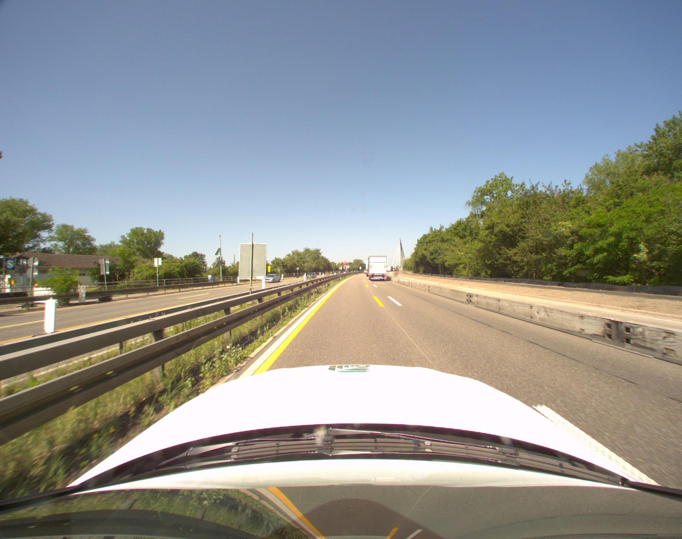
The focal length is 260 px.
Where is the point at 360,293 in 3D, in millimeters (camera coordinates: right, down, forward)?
(933, 1623, 16743)

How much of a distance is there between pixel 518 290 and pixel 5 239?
113 feet

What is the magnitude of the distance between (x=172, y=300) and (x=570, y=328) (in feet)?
72.0

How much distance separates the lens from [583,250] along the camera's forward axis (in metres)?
16.3

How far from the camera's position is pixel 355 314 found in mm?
8557

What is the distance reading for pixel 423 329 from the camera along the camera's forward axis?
642 centimetres

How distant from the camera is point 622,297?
10.3 meters

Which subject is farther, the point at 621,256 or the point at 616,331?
the point at 621,256

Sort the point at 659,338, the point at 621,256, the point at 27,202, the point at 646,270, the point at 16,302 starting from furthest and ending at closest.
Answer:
1. the point at 27,202
2. the point at 646,270
3. the point at 621,256
4. the point at 16,302
5. the point at 659,338

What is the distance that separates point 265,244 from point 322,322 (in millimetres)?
5802

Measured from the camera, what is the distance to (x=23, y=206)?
6717cm

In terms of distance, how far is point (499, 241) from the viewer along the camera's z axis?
90.0 ft

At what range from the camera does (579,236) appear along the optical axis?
1854 cm

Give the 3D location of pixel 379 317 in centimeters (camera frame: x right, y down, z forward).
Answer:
(106, 155, 812)

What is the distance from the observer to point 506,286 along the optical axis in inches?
702

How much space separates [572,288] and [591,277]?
3932 mm

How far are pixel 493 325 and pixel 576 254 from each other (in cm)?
1862

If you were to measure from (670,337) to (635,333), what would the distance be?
1.54ft

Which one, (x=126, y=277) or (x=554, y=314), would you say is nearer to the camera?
(x=554, y=314)

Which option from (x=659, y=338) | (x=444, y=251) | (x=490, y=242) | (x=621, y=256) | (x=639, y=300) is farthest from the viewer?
(x=444, y=251)

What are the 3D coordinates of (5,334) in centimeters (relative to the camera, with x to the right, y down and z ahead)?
(-1142, 221, 858)

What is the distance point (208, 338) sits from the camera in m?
3.69

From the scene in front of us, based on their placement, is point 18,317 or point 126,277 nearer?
point 18,317
